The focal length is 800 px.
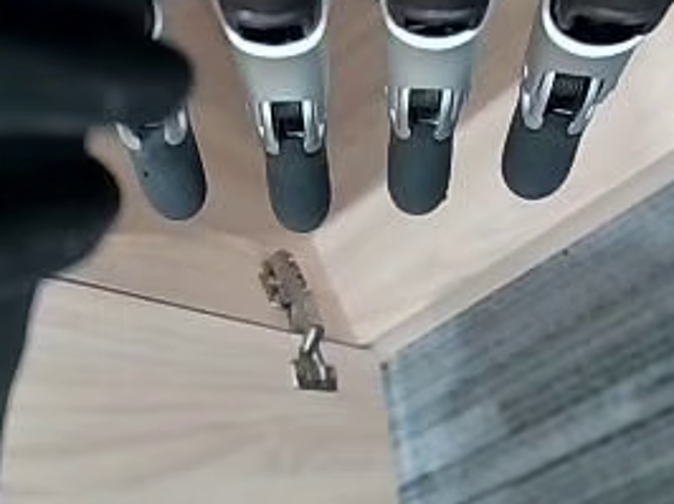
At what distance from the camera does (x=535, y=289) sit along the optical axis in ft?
2.17

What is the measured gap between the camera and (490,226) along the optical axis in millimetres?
623

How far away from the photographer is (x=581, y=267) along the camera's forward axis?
2.135 feet

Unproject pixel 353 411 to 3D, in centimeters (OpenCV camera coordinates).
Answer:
(1.3, 12.1, 59.9)

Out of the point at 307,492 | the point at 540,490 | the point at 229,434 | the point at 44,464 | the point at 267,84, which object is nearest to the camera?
the point at 267,84

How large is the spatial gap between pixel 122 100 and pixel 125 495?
0.32m

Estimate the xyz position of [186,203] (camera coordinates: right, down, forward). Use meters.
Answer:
(-0.030, -0.009, 0.161)

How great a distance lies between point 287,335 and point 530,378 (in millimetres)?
225

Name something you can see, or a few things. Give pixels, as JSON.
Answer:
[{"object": "small metal hinge", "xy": [300, 320]}]

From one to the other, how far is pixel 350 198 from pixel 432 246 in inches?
3.06

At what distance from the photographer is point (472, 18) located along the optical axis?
0.482ft

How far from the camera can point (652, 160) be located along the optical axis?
58.9 cm

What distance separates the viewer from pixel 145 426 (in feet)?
1.22

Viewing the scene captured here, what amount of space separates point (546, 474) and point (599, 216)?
202 millimetres

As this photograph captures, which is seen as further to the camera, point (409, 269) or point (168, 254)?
point (409, 269)

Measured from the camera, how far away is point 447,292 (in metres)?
0.63

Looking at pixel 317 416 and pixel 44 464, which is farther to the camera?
pixel 317 416

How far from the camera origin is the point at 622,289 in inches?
25.02
